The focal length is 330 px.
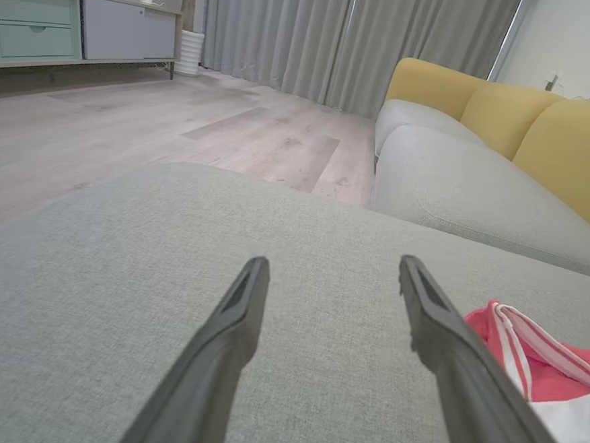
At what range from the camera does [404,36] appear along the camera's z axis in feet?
10.656

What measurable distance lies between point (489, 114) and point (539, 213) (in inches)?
61.20

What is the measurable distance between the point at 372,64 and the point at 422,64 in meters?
0.907

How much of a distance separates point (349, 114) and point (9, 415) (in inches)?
144.49

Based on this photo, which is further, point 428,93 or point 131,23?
point 428,93

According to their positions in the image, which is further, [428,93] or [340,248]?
[428,93]

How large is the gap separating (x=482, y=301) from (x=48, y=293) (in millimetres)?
377

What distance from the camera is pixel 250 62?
3742 mm

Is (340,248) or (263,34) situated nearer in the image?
(340,248)

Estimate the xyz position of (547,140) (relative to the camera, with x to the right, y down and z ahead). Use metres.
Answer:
(1.039, -0.340, 1.253)

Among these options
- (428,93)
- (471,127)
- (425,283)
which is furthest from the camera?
(428,93)

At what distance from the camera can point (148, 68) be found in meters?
3.100

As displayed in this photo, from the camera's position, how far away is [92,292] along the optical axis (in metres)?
0.254

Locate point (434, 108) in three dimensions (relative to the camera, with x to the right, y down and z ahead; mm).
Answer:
(1136, -924, 2621)

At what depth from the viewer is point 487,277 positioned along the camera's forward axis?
1.179 ft

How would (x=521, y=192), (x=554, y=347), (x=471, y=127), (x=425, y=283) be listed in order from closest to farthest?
1. (x=425, y=283)
2. (x=554, y=347)
3. (x=521, y=192)
4. (x=471, y=127)

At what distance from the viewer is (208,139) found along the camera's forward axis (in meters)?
1.775

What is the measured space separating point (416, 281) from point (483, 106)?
2.511 m

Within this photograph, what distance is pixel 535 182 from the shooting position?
1029 millimetres

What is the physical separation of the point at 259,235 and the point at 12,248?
0.680 ft

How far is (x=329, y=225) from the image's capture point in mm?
406

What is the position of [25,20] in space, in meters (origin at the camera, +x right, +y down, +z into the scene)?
(-1.240, -0.926, 1.627)

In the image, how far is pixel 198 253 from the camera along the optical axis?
0.311m
